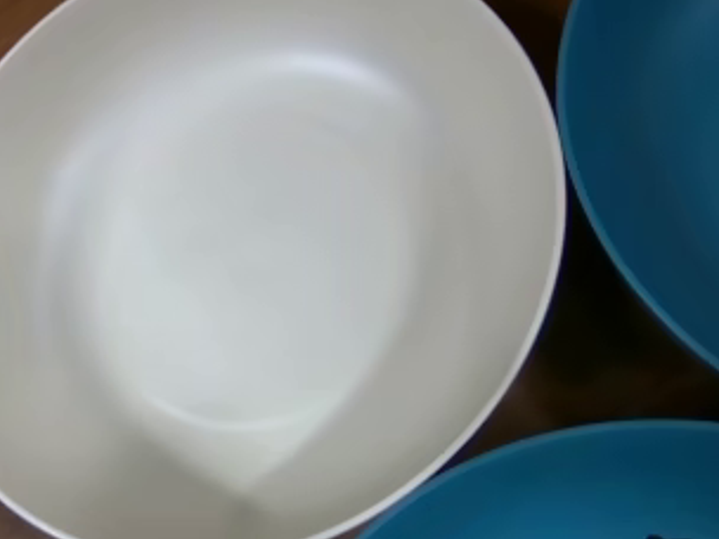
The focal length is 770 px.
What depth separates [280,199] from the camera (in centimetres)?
27.5

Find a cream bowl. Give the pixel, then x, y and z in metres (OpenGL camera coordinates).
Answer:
(249, 249), at (-0.039, 0.007, -0.270)

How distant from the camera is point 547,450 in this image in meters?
0.187

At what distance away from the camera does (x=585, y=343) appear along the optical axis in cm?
24.1

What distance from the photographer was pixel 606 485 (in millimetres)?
202

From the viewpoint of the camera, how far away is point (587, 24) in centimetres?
23.0

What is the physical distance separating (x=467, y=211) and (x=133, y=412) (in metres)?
0.129

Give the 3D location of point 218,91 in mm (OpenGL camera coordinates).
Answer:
(-54, 68, -292)

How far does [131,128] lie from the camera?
28.8cm

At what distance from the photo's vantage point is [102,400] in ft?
0.832

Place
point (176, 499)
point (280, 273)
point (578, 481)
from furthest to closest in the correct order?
point (280, 273) → point (176, 499) → point (578, 481)

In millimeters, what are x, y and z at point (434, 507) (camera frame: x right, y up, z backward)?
(18, -59, -190)

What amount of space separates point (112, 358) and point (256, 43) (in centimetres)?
12.8

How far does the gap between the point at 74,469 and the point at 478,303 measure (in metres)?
0.132

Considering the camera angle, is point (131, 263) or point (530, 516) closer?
point (530, 516)

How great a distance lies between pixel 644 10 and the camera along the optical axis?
0.830 ft

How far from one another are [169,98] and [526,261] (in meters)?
0.154

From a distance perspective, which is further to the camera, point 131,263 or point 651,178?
point 131,263
